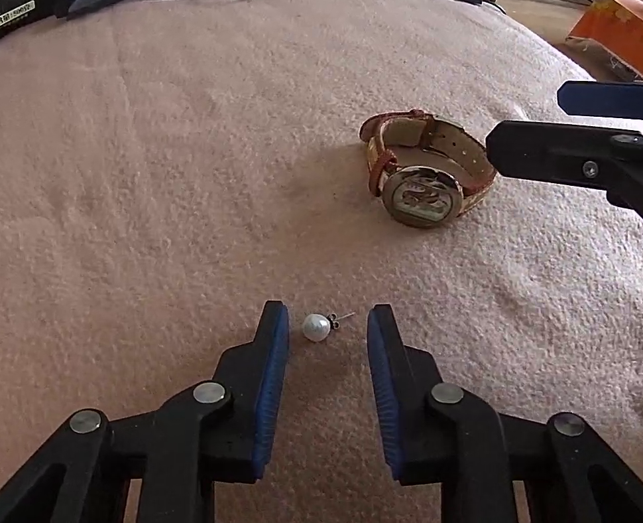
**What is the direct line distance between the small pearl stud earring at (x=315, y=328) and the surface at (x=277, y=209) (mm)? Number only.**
54

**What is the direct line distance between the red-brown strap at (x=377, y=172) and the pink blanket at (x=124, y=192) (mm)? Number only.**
105

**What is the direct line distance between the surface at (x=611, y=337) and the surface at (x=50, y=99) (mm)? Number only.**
309

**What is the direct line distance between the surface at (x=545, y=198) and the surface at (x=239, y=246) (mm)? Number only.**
156

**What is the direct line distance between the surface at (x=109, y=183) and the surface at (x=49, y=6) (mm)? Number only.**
226

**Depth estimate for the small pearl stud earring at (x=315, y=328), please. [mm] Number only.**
129

